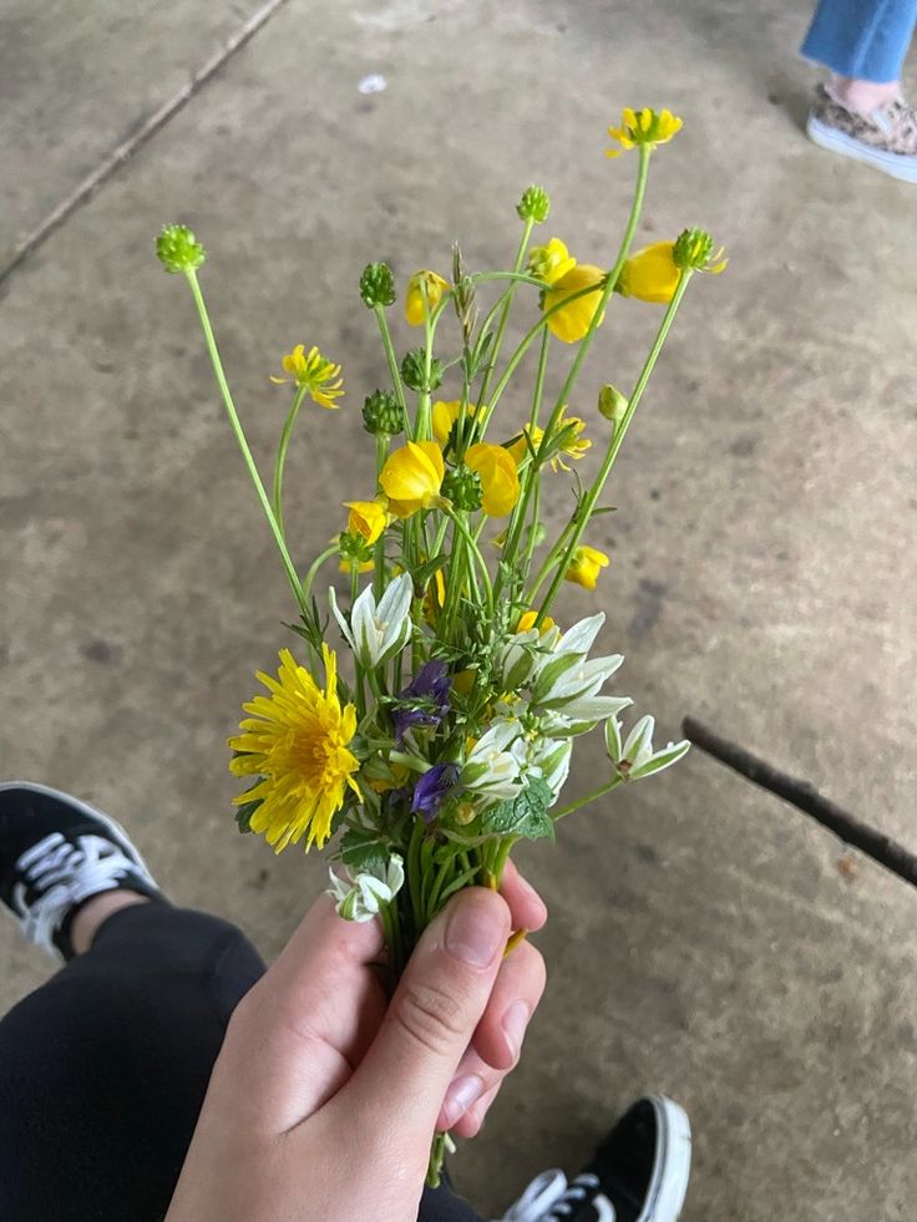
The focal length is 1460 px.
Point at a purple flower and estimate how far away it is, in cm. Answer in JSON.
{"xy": [422, 699], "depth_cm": 33.0}
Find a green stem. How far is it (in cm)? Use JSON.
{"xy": [616, 445], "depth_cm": 32.9}
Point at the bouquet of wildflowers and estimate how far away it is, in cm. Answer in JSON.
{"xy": [449, 581], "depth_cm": 33.6}
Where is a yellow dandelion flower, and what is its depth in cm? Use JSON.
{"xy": [297, 754], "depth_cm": 32.2}
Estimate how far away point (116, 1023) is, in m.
0.501
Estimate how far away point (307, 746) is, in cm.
32.2
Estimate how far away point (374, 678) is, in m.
0.342
